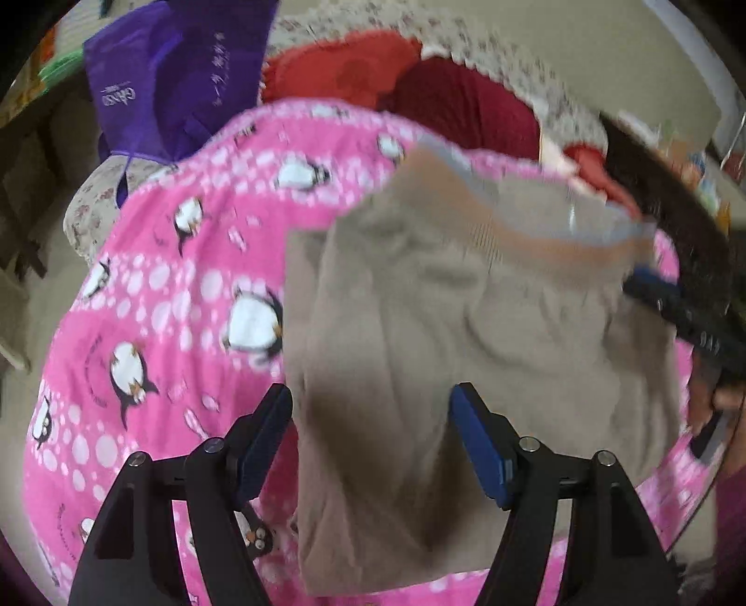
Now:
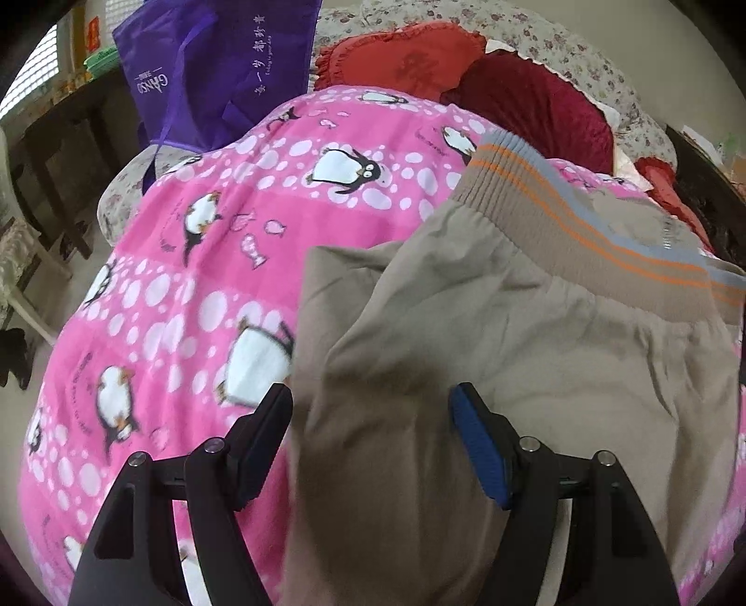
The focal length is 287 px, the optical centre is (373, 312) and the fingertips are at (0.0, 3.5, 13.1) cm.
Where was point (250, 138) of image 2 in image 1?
[221, 150]
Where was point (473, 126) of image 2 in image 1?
[404, 134]
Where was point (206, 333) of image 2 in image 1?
[209, 302]
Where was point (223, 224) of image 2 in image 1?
[211, 220]
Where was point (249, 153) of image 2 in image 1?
[223, 163]
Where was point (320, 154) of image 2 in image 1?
[281, 163]
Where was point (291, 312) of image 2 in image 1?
[273, 280]
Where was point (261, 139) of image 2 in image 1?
[231, 151]
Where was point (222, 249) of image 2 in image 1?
[213, 239]
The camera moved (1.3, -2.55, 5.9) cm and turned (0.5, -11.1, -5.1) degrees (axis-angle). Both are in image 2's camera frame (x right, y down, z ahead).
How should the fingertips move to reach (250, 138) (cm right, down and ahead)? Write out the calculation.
Match in image 1: (221, 150)
Lens distortion: too large to triangulate
Estimated depth: about 20.2 cm
Right of the camera: about -10.8 cm
Down from the camera: about -15.3 cm
From the fingertips = (right, down, depth) - fingertips = (-10.8, -15.3, 20.2) - (0.0, 3.5, 13.1) = (-10.8, -18.8, 7.1) cm
Is that point where the fingertips would close? no
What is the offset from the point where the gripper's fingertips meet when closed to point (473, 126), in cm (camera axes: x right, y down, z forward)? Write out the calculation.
Match in image 1: (404, 134)
Lens distortion: too large to triangulate
Estimated depth: about 22.1 cm
Right of the camera: about 9.7 cm
Down from the camera: about -17.9 cm
From the fingertips = (right, down, depth) - fingertips = (9.7, -17.9, 22.1) - (0.0, 3.5, 13.1) = (9.7, -21.4, 9.0) cm
Is that point where the fingertips would close? no
